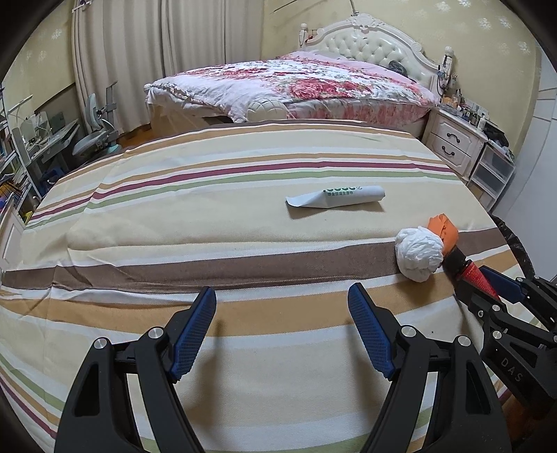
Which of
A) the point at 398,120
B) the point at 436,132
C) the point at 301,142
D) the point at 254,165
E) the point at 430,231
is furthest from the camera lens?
the point at 436,132

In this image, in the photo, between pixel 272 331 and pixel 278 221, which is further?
pixel 278 221

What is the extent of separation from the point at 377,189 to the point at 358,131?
18.3 centimetres

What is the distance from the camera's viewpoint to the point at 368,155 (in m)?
0.257

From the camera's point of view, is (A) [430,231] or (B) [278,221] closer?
(A) [430,231]

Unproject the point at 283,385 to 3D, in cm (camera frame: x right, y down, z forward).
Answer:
(0.1, 8.6, 9.9)

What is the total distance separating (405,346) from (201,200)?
197mm

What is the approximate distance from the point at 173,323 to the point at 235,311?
5.4cm

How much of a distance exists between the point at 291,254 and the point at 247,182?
9.7 cm

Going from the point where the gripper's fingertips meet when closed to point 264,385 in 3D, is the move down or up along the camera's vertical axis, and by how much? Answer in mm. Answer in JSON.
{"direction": "down", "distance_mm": 51}

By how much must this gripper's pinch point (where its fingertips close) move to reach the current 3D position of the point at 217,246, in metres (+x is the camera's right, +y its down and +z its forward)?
(-0.049, -0.025, 0.030)

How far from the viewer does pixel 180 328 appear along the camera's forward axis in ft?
0.250

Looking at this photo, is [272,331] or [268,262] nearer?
[272,331]

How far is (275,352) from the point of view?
112 millimetres

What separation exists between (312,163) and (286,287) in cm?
15.8

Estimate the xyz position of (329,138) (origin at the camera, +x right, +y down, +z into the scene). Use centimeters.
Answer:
(7.1, -14.1, 28.7)

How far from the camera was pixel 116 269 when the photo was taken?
0.140 m

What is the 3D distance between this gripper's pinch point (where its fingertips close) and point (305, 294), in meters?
0.018

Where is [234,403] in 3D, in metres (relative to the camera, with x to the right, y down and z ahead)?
(-0.026, 0.095, 0.090)

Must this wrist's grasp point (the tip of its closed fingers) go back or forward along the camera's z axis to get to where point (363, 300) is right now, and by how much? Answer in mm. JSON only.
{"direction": "back", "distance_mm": 33}

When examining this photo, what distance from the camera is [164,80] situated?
3.366ft

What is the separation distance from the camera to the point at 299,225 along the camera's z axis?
175 mm

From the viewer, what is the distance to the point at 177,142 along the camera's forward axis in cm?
28.5

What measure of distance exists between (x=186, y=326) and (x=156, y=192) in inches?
7.20

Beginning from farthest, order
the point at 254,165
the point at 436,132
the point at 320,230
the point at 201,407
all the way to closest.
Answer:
1. the point at 436,132
2. the point at 254,165
3. the point at 320,230
4. the point at 201,407

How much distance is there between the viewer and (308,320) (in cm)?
12.5

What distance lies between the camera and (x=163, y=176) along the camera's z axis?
0.225 meters
